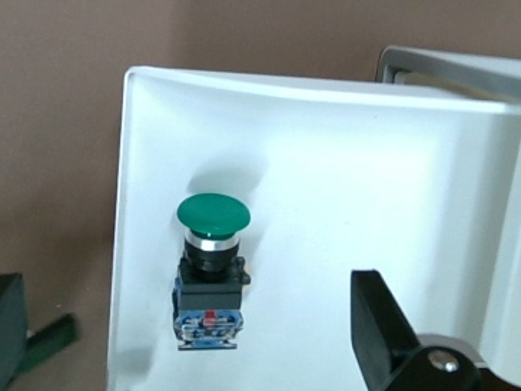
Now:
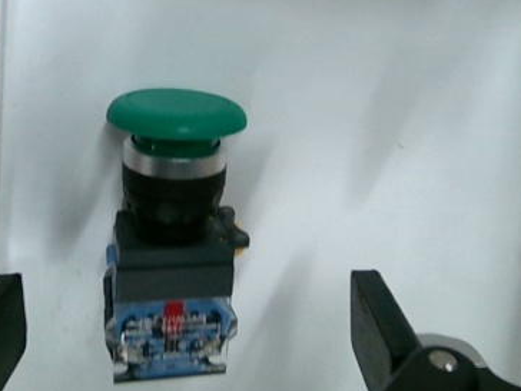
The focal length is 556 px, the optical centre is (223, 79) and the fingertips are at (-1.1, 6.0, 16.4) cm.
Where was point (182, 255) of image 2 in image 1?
[214, 287]
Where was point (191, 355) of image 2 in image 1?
[218, 338]
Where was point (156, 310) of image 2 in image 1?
[201, 314]
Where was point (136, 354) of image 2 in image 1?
[189, 336]
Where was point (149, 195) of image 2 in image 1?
[198, 257]
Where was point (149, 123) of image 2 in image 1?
[198, 224]
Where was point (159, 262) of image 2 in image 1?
[202, 291]
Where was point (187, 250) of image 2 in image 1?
[217, 285]
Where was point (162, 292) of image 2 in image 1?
[203, 306]
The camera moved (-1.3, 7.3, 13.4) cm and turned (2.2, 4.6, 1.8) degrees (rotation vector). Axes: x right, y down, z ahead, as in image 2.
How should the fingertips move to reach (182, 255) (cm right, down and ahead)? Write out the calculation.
Same point in image 1: (214, 287)
Lens distortion: small
Corrected for the turn = (214, 287) rotated by (-2.2, -4.6, -1.8) degrees = (176, 314)
Shift in y = 314 - 255 = 59 px
Pixels from centre = 314 - 79 = 235 px
Depth = (focal length * move down - pixels from centre * move ahead) / shift = (556 * 7.3 - 235 * 13.4) / 59 = (4058.8 - 3149) / 59 = 909.8 / 59 = 15.4 cm
Right of the camera = (x - centre x) * depth / focal length = (182 - 223) * 15.4 / 556 = -1.1 cm
Down from the camera = (y - centre y) * depth / focal length = (255 - 79) * 15.4 / 556 = 4.9 cm
From the fingertips = (right, down, depth) - fingertips = (-1.1, 4.9, 15.4) - (-1.1, 6.0, 16.4) = (0.0, -1.1, -1.0) cm
Between the fingers? maybe
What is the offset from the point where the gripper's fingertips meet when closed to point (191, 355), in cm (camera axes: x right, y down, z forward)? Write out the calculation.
Same point in image 1: (218, 338)
Lens distortion: small, but the parallax is too slight for a reliable depth
Estimated depth ~ 15.5 cm
Right of the camera = (x - centre x) * depth / focal length = (191 - 223) * 15.5 / 556 = -0.9 cm
Down from the camera = (y - centre y) * depth / focal length = (355 - 79) * 15.5 / 556 = 7.7 cm
From the fingertips = (right, down, depth) - fingertips = (-0.9, 7.7, 15.5) - (-1.1, 6.0, 16.4) = (0.2, 1.7, -0.9) cm
Between the fingers? maybe
